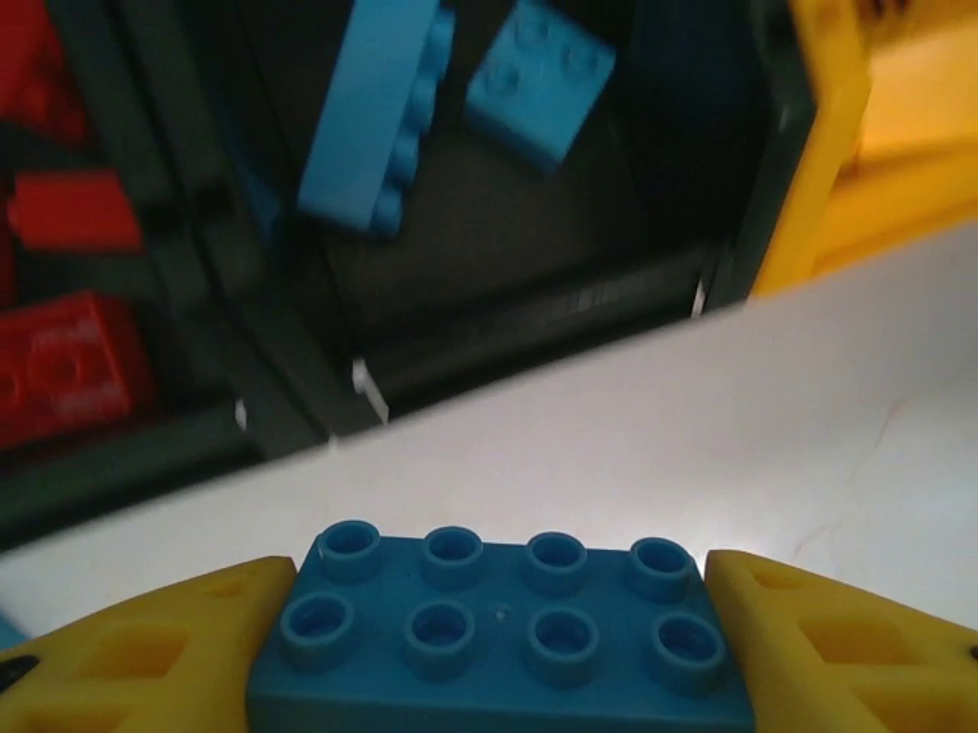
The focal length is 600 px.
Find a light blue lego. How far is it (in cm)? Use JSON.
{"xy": [391, 64], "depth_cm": 14.8}
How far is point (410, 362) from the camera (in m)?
0.146
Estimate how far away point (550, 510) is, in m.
0.199
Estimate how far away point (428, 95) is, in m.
0.156
